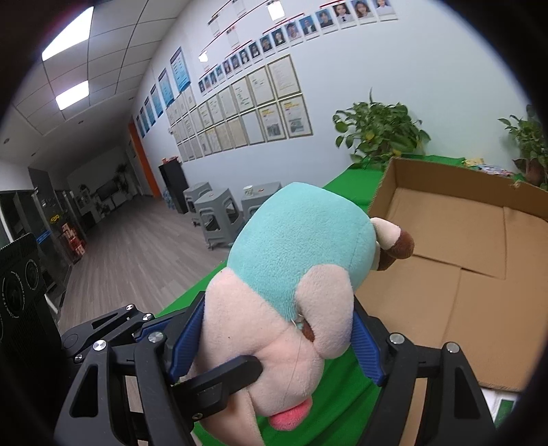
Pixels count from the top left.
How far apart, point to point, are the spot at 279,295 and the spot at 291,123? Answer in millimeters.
Around 1785 mm, point to point.
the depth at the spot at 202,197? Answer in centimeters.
I'd estimate 206.7 cm.
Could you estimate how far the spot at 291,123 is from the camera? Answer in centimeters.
Roughly 159.7 cm from the viewpoint.
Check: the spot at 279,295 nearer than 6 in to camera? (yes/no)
yes
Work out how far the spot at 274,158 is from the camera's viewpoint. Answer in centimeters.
Estimated at 193.9 cm.
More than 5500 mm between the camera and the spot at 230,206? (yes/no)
no
